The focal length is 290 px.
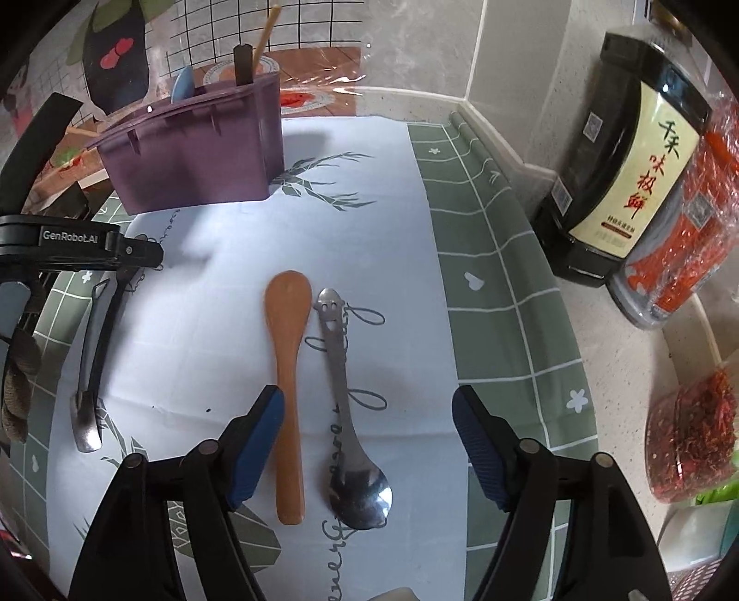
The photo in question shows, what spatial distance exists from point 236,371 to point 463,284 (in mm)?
154

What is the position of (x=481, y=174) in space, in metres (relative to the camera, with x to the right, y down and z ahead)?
(0.107, -0.131, 0.230)

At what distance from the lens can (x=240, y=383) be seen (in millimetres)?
141

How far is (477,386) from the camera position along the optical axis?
146mm

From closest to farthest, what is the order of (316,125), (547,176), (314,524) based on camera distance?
(314,524) → (547,176) → (316,125)

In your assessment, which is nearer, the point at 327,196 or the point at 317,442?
the point at 317,442

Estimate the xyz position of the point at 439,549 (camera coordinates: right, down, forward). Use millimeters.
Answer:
(34, 114, 99)

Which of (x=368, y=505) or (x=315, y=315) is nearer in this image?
(x=368, y=505)

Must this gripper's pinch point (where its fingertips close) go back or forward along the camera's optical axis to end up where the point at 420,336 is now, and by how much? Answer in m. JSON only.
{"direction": "forward", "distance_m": 0.034}

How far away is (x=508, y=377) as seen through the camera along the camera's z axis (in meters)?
0.148

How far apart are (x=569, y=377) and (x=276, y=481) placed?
0.547 feet

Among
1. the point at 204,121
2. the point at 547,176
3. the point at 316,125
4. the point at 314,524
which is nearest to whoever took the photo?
the point at 314,524

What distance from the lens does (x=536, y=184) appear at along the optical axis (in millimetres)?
196

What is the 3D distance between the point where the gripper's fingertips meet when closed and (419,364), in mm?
37

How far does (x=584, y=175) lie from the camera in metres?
0.138

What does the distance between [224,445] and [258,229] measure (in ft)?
0.568

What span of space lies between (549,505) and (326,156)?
322mm

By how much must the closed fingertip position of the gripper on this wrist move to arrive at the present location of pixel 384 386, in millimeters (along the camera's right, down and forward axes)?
(7, 1, 16)

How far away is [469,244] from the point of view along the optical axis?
8.05 inches

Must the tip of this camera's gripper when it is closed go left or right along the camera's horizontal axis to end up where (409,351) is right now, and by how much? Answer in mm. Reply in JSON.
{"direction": "right", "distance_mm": 22}

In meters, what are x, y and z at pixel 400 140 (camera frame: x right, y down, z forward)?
(0.038, -0.210, 0.299)

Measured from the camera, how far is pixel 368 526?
106mm

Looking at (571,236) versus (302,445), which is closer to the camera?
(302,445)

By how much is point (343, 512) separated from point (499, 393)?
4.08 inches

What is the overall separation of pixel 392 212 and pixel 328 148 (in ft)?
0.451

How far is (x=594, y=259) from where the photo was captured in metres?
0.172

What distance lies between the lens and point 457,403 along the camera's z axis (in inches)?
4.09
